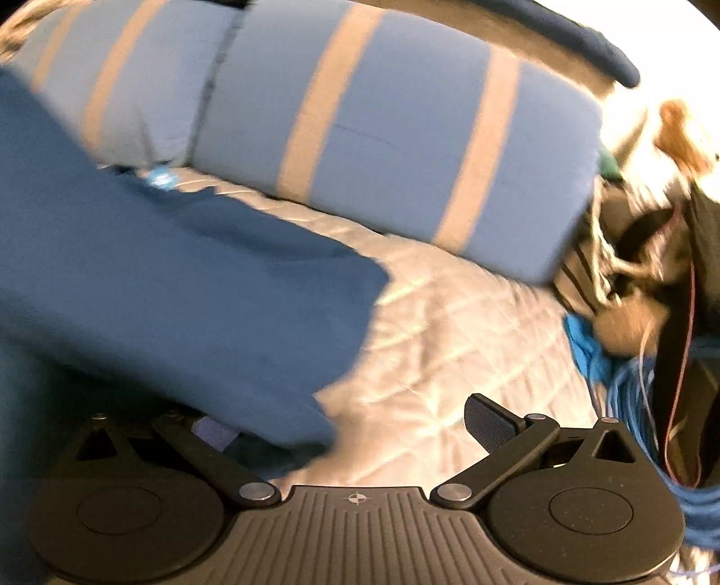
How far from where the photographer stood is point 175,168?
1.399 feet

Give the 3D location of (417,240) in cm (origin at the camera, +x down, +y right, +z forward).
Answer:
(-9.7, 8.0, 43.6)

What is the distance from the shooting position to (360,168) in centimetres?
39.8

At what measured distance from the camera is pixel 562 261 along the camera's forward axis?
0.429 metres

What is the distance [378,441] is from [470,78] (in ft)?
1.427

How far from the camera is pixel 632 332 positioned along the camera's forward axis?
317 mm

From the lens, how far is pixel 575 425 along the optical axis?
26.2cm

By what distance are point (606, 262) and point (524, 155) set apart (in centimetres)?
18.3

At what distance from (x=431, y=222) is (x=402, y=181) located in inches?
2.61

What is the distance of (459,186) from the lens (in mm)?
395

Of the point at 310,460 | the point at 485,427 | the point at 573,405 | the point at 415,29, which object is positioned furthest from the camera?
the point at 415,29

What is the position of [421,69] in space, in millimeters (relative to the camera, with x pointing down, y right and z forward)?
(-314, 83, 344)

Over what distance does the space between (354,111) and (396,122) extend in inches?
2.12

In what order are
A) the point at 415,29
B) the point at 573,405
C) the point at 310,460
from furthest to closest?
the point at 415,29 → the point at 573,405 → the point at 310,460

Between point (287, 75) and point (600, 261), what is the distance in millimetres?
488

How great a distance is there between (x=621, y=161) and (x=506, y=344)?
1.356 ft

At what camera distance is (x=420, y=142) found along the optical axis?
37.8 centimetres

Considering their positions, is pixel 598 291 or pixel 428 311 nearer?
pixel 428 311

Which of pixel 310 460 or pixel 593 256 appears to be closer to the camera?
pixel 310 460

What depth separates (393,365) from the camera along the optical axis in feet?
0.863

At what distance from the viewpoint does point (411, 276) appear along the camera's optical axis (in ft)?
1.154

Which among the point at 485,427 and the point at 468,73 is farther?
the point at 468,73

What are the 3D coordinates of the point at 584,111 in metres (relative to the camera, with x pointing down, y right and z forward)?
(-0.300, 0.336, 0.346)
